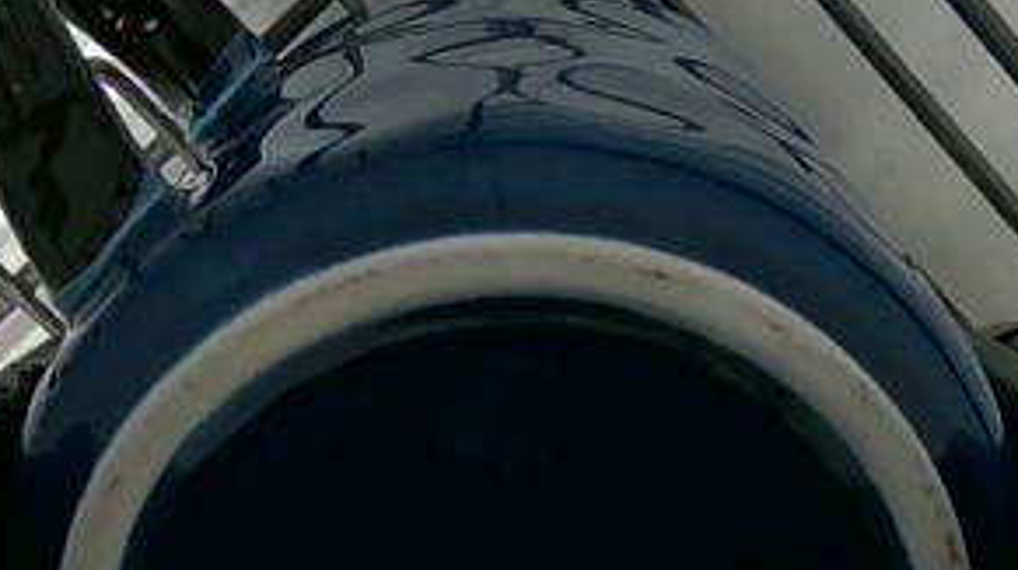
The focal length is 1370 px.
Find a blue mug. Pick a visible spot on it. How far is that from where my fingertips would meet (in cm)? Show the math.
Where the fingertips would meet: pixel (516, 359), depth: about 14.9 cm
Blue mug: pixel (515, 487), depth: about 9.6 cm
Ahead = object depth - fingertip depth = 9.6 - 14.9 = -5.3 cm
Right of the fingertips: about 0.1 cm
Down from the fingertips: about 0.2 cm
Straight-line distance = sqrt(ahead^2 + right^2 + down^2) = sqrt((-5.3)^2 + 0.1^2 + 0.2^2) = 5.3 cm
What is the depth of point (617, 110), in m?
0.098
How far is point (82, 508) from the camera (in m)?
0.095
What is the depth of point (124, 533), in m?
0.095
